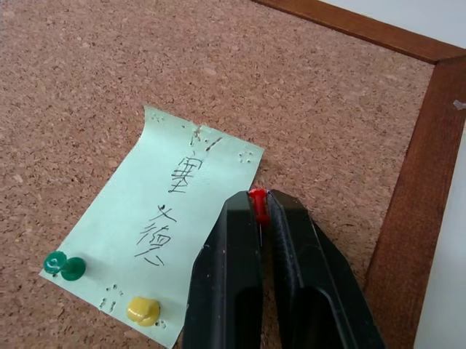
Which side of centre would the green note appear on in a copy of this photo wrongly mirrored left-to-right twice, left or right?
Answer:
left
Using pixel coordinates with the origin at the top-left corner, does the green pushpin seen at (64, 267) have a smaller x value than the green note?
Answer:
yes
Reading the picture downward from its upper edge, which comes last, the yellow pushpin seen at (143, 310) or the green note?
Answer:
the yellow pushpin
Is it false or true that the green pushpin seen at (64, 267) lies on the side of the yellow pushpin seen at (143, 310) opposite the left?
Answer:
false
With image rows numbered from the top starting at zero, is the row number of the yellow pushpin seen at (143, 310) smaller than that of the green note?
Answer:
no
A person stands in front of the camera, facing it. Which of their hands, right or left, is farther from the yellow pushpin seen at (143, 310)?
Answer:
left
